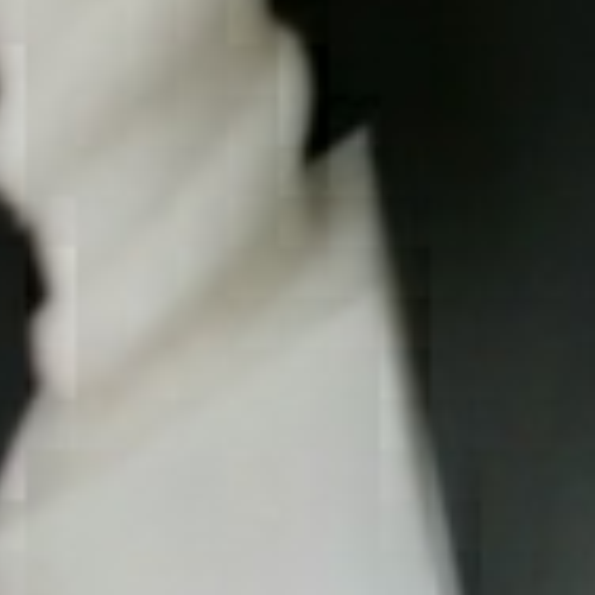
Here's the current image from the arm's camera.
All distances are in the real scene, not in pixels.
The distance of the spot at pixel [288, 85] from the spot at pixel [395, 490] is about 2 centimeters.
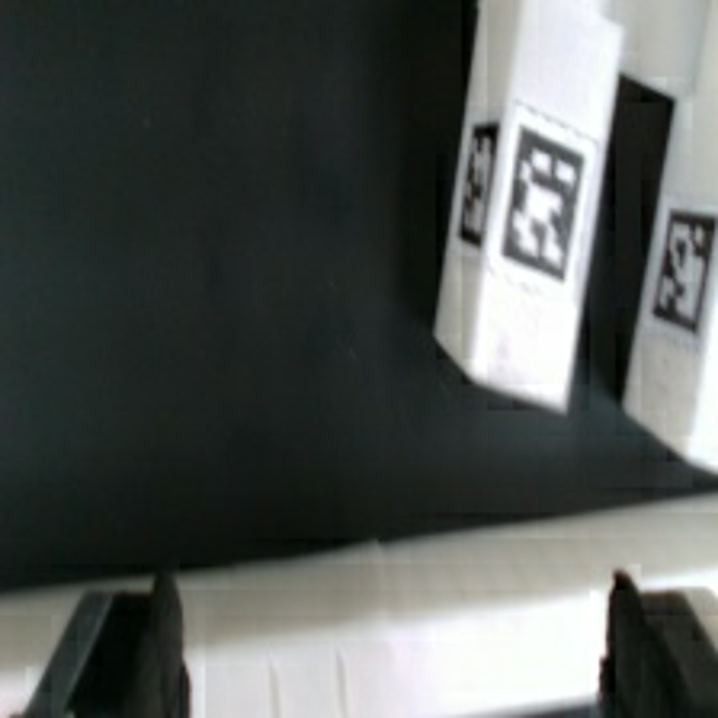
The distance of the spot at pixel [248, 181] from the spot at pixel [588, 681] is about 14 centimeters.
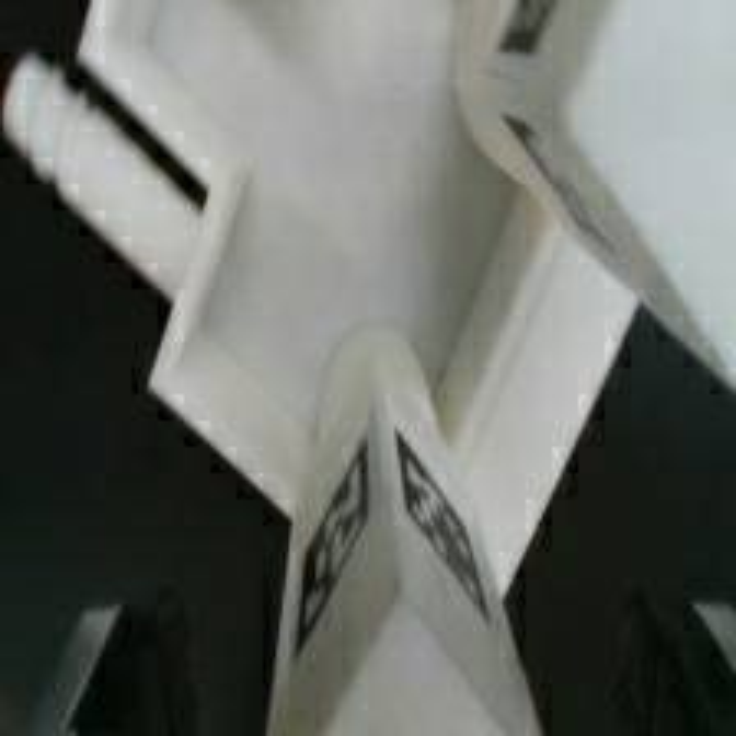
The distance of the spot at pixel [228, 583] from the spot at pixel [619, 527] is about 12 centimeters.
